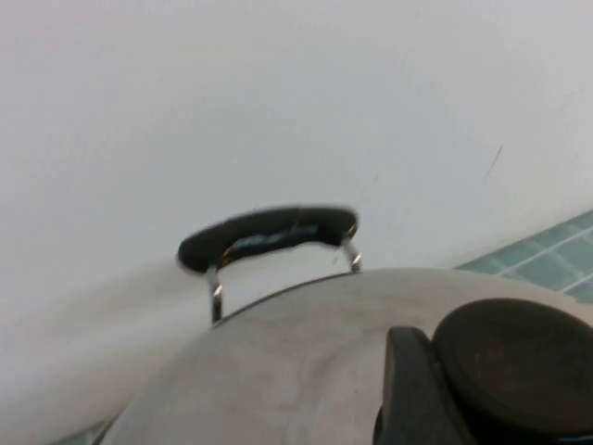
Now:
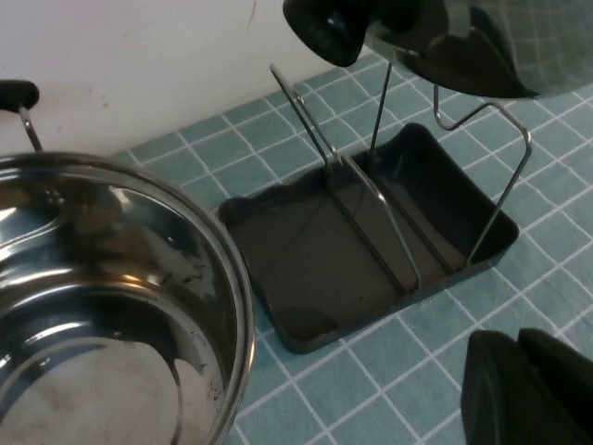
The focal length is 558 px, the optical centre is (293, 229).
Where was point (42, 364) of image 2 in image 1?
out of view
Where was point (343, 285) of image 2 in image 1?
out of view
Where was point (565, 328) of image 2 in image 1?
out of view
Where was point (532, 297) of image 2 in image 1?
out of view
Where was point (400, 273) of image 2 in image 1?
out of view
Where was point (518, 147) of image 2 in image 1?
out of view
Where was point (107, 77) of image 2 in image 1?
hidden
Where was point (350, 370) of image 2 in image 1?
out of view
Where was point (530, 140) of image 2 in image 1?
out of view
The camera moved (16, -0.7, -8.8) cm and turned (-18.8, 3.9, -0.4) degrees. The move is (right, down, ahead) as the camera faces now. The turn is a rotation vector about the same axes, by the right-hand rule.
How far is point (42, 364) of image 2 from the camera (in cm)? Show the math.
Same point in image 1: out of view, so can't triangulate
Depth by eye ≈ 39.7 cm
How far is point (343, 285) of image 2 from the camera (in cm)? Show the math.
Same point in image 1: out of view, so can't triangulate
Depth by eye ≈ 46.5 cm
